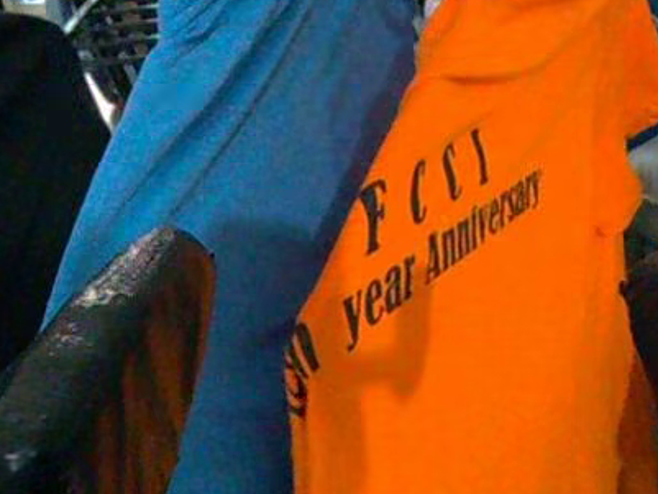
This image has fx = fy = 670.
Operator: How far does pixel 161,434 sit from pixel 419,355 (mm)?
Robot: ~165mm
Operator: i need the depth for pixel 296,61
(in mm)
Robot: 220mm, roughly.
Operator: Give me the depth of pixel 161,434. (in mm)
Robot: Estimated at 82mm.
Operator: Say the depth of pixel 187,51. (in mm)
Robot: Roughly 216mm from the viewpoint.
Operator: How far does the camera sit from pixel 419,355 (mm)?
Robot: Approximately 237mm.
